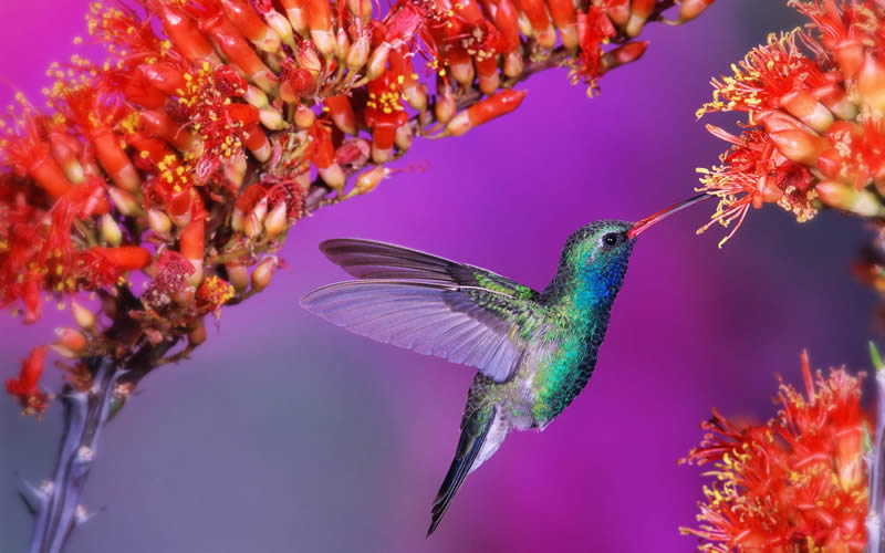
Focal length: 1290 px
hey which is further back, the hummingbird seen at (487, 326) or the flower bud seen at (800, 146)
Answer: The hummingbird.
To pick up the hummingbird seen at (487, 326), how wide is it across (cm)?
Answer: Something like 7 centimetres.
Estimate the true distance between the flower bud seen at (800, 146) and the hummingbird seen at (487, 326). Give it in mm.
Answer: Looks like 80 millimetres.
